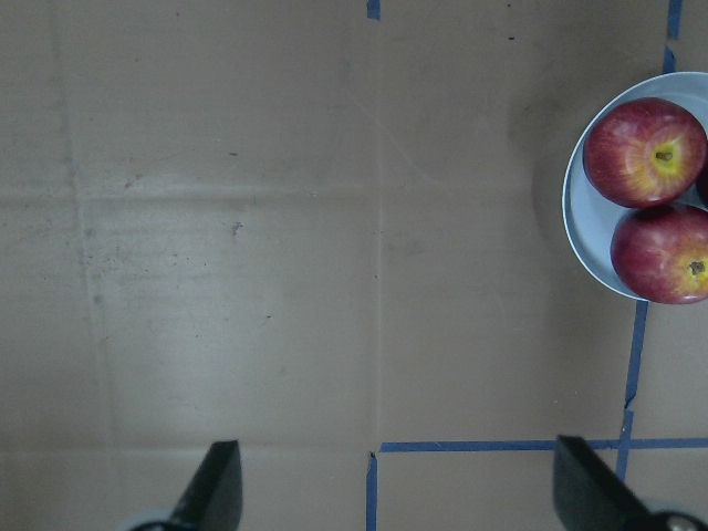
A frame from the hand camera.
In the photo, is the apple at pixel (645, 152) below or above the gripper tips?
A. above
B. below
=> A.
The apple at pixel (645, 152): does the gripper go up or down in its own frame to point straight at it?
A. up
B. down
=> A.
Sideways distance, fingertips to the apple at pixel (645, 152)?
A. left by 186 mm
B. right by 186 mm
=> B.
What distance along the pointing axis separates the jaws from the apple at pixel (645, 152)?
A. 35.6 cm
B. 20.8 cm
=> B.
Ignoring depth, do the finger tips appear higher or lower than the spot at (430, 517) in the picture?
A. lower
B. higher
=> B.
